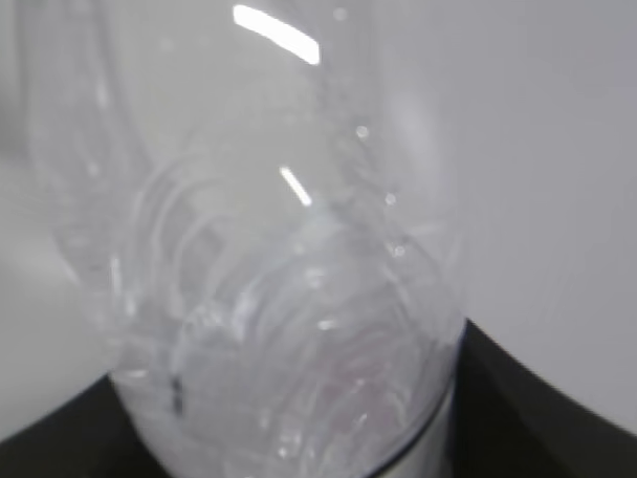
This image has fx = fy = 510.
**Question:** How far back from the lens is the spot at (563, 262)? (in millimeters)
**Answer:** approx. 280 millimeters

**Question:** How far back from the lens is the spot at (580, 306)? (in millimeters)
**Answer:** approx. 276 millimeters

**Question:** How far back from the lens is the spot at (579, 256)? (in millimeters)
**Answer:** approx. 277 millimeters

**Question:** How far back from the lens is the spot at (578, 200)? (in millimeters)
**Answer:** approx. 276 millimeters

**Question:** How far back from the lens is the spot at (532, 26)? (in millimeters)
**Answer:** approx. 282 millimeters

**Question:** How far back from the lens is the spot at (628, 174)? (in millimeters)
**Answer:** approx. 266 millimeters

